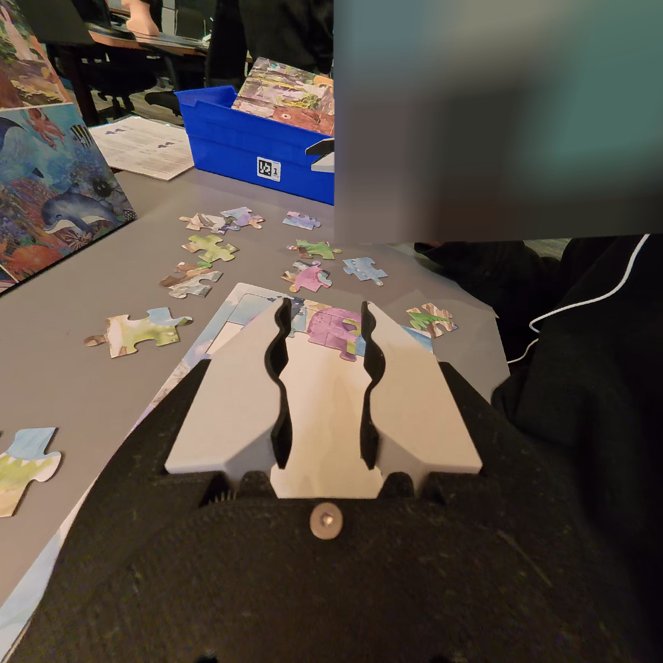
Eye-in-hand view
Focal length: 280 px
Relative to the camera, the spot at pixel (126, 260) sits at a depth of 28.9 centimeters.
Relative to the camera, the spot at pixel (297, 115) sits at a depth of 55.5 centimeters.
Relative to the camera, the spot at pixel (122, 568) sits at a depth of 4.6 centimeters.
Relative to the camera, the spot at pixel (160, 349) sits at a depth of 22.4 centimeters.
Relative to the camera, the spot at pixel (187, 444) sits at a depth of 6.7 centimeters.
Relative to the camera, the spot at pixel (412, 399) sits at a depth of 8.0 centimeters.
